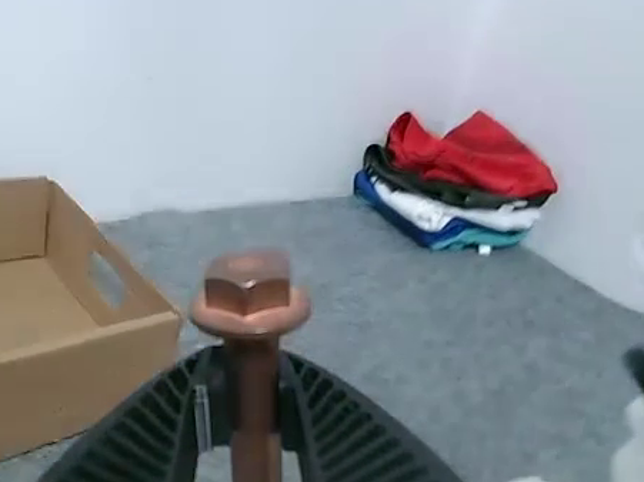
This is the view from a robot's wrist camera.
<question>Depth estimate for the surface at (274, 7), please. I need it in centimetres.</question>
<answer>60.1</answer>
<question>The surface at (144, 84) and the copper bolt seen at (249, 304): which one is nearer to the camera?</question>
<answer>copper bolt seen at (249, 304)</answer>
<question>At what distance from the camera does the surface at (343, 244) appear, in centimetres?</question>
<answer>66.1</answer>
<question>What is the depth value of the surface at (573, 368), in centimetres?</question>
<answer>56.3</answer>
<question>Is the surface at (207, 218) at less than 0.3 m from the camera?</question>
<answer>no</answer>
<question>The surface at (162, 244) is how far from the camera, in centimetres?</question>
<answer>55.8</answer>
